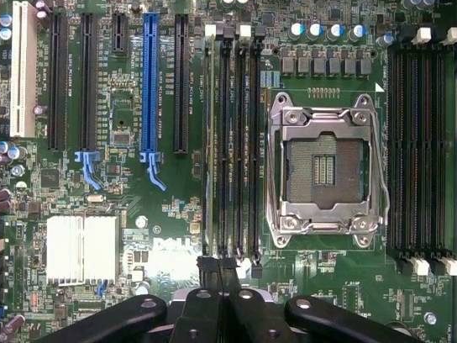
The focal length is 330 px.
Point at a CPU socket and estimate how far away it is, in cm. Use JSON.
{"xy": [326, 189], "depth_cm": 22.2}
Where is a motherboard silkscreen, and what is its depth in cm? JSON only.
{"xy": [138, 168], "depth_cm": 22.3}
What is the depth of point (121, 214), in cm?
22.2
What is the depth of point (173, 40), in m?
0.23
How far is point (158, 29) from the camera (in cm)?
22.2
